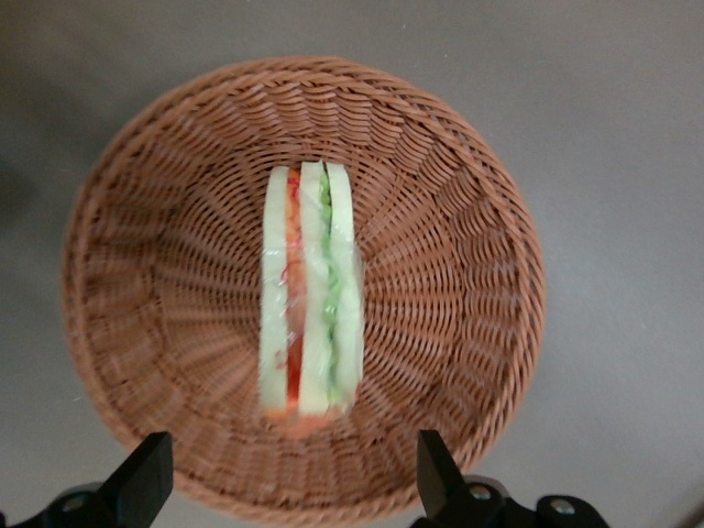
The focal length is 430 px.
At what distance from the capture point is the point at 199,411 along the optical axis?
0.29 meters

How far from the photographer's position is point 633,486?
329 millimetres

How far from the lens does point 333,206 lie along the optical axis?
0.746ft

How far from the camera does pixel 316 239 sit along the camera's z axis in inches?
8.67

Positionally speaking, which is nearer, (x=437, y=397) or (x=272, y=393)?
(x=272, y=393)

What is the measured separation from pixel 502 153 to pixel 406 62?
9.0 cm

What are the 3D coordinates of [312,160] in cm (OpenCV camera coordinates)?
(-2.7, -7.2, 27.8)

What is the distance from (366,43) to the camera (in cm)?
28.6

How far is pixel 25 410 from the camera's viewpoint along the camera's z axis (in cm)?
32.9

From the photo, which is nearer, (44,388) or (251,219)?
(251,219)

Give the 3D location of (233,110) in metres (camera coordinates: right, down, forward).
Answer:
(-0.071, -0.094, 0.250)

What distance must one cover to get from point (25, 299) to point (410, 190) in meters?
0.29

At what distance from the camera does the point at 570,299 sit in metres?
0.31

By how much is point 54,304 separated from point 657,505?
485 mm

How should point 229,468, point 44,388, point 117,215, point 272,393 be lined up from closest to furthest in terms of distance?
1. point 272,393
2. point 117,215
3. point 229,468
4. point 44,388

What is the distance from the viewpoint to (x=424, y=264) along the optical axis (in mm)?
291

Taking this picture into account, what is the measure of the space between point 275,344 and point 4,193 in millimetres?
245

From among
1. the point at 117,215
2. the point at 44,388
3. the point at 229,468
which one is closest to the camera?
the point at 117,215

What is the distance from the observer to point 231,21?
0.28 metres

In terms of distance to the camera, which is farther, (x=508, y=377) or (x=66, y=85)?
(x=66, y=85)

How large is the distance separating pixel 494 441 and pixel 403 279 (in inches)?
4.64

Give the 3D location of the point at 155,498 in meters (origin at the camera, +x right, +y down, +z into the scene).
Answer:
(-0.061, 0.070, 0.129)

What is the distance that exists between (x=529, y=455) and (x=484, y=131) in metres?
0.25
